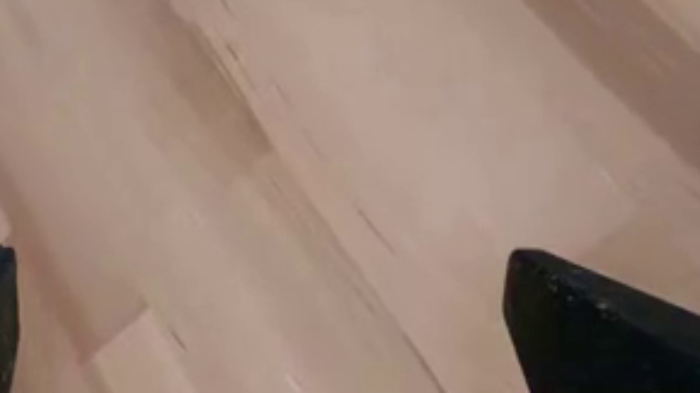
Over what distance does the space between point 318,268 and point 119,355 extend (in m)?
0.107

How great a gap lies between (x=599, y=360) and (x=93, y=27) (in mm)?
331

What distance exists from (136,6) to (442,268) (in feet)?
0.612

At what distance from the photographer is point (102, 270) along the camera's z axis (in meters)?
0.361

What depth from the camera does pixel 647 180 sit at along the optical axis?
0.950 feet

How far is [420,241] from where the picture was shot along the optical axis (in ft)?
1.028

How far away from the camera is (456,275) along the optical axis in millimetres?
309

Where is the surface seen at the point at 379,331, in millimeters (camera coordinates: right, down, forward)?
(10, 52, 317)

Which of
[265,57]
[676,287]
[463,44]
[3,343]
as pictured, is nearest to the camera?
[3,343]

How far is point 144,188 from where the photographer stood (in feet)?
1.167

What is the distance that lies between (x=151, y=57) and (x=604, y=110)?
19.4 centimetres

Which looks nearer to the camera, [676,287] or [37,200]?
[676,287]

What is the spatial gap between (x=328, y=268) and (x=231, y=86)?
90 millimetres

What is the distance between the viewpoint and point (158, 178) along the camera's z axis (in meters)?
0.354

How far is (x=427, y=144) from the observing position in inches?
12.37

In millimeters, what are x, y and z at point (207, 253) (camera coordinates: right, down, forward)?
(-64, 25, 344)

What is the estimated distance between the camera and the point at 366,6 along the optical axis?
0.324 meters

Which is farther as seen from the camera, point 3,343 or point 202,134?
point 202,134

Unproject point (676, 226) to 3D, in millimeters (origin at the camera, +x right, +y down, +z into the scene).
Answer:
(106, 9, 286)

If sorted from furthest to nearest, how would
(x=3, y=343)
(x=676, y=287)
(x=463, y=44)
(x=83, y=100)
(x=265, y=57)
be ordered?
(x=83, y=100)
(x=265, y=57)
(x=463, y=44)
(x=676, y=287)
(x=3, y=343)

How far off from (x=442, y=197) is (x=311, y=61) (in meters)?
0.078

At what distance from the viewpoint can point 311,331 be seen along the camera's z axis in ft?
1.069

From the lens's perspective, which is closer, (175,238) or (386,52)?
(386,52)
